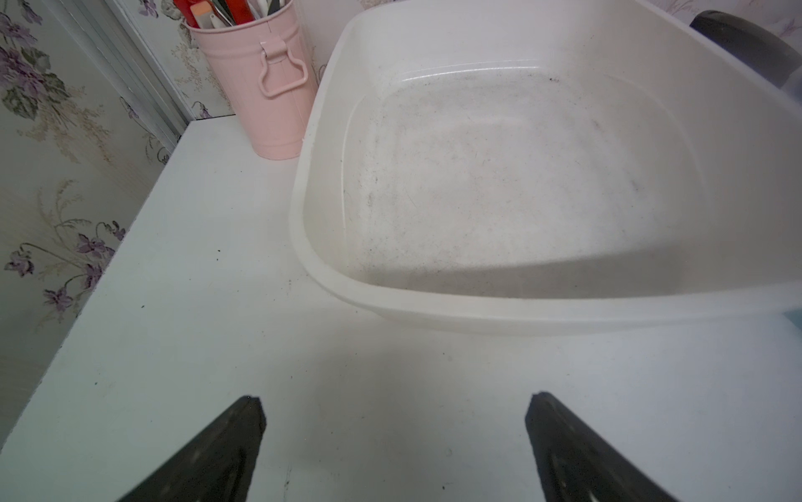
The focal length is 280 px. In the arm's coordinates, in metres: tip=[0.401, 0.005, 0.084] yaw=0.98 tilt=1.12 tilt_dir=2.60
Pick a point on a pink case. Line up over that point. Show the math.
Pink case: pixel (257, 56)
Where the gripper would land: (411, 434)
Offset right in the picture: about -0.115 m
Offset up in the picture: about 0.245 m
Picture right, in the arm's axes = (cos(yaw), sin(yaw)) = (cos(0.98), sin(0.98)) = (0.557, 0.830)
Picture up, in the arm's axes = (-sin(yaw), cos(yaw)) = (-0.830, 0.557)
Move = offset right * picture right + offset up * picture up = -0.115 * (0.557, 0.830) + 0.245 * (-0.830, 0.557) = (-0.267, 0.041) m
Target = tip + move = (0.401, 0.005) + (-0.267, 0.041) = (0.134, 0.046) m
Distance to move = sqrt((-0.267)^2 + 0.041^2) = 0.270 m
Lined up already (within 0.02 m)? 0.270 >= 0.02, so no
